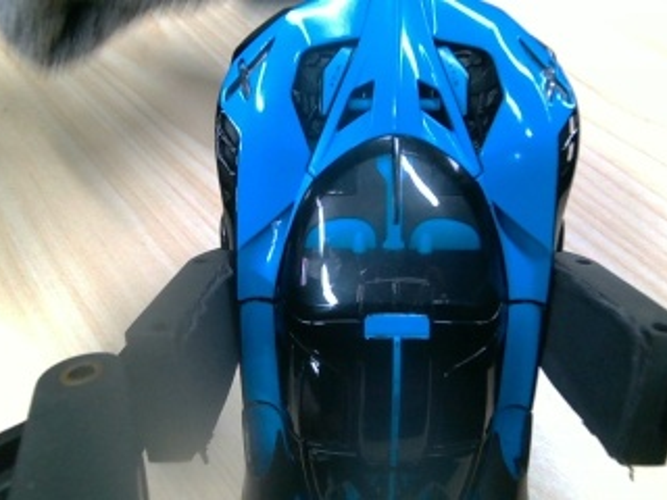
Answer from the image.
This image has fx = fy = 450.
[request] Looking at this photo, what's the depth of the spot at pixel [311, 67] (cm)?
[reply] The spot at pixel [311, 67] sits about 7.4 cm away.
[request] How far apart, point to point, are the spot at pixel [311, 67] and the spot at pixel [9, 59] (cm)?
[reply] approx 25.2 cm
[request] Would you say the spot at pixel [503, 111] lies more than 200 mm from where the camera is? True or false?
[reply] false
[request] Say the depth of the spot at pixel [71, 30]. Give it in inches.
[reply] Its depth is about 5.3 in.
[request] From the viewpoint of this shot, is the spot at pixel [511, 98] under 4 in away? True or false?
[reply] true
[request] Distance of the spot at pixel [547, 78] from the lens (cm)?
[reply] The depth is 7.4 cm.
